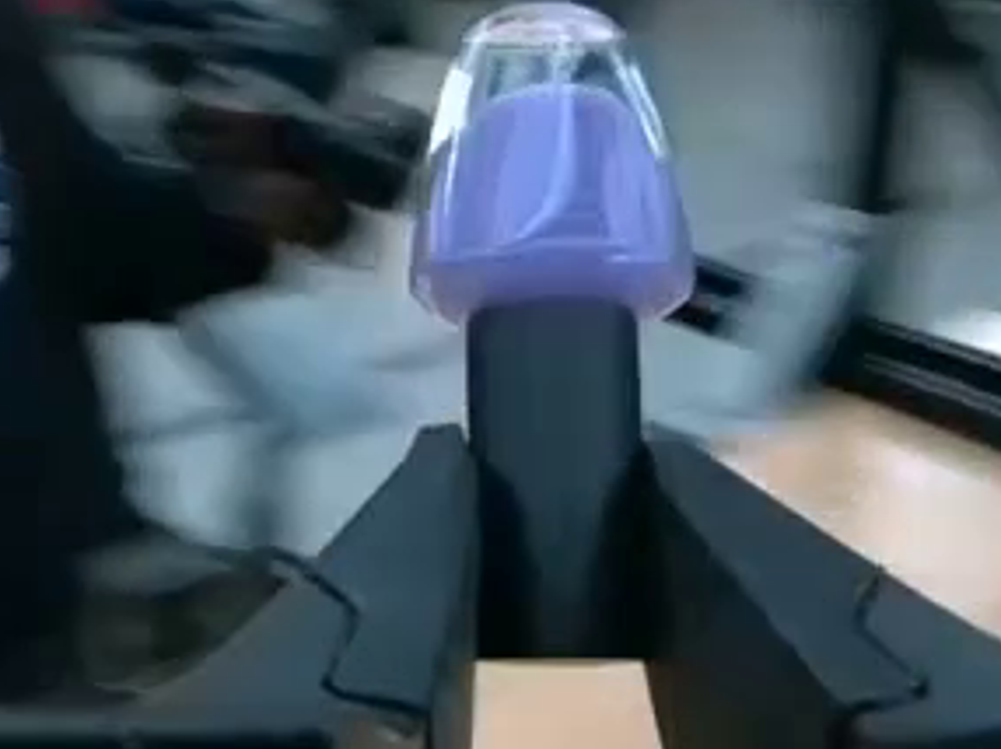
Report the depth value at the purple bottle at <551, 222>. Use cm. 10.0 cm
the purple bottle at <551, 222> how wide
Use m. 0.023 m
